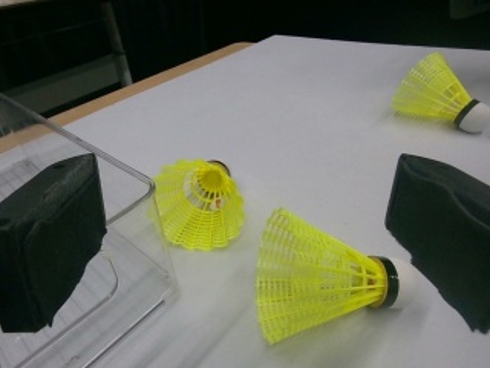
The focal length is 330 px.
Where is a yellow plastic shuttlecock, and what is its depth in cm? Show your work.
Position in the image: (432, 95)
Opposite edges: (409, 73), (459, 128)
Apparent size = √((459 − 409)² + (128 − 73)²) = 74 px
True size ≈ 7.0 cm
Depth = focal length × true size / apparent size = 330 × 7.0 / 74 = 31.2 cm
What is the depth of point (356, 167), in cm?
28.6
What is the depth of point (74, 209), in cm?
7.9
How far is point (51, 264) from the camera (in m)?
0.071
